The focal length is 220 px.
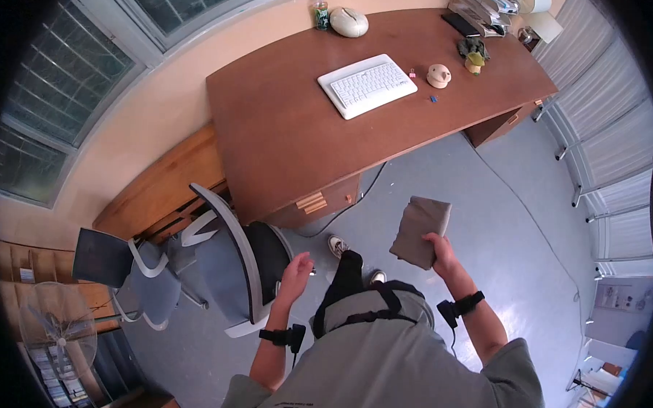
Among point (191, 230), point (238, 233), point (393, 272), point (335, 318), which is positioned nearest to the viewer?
point (335, 318)

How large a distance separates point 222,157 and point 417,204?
732mm

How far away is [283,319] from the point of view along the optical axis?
1.458 feet

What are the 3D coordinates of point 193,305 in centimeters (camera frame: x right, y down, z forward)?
(-108.0, 81.9, 142.9)

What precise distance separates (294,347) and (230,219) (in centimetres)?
36.6

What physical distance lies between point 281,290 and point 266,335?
11.3 cm

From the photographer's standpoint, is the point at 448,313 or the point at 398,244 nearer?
the point at 448,313

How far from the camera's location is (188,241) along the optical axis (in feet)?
3.03

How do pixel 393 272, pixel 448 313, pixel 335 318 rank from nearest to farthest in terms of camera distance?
pixel 448 313, pixel 335 318, pixel 393 272

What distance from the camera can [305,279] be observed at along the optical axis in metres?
0.50

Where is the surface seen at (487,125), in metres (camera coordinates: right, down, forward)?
(1.196, -0.593, 1.262)

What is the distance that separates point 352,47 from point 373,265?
1.24 meters

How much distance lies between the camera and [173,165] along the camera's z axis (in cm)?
108.1

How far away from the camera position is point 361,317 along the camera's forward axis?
0.42m

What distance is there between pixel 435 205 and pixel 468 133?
1.37 meters

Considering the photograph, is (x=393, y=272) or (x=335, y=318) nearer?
(x=335, y=318)

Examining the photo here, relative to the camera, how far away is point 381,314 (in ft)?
1.37

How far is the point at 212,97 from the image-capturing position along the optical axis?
32.86 inches

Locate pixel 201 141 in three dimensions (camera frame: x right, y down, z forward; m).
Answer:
(-0.739, -0.373, 1.135)

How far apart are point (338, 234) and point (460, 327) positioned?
3.623 feet

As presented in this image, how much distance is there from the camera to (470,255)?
1.24 m

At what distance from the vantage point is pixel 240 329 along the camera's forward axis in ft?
2.73
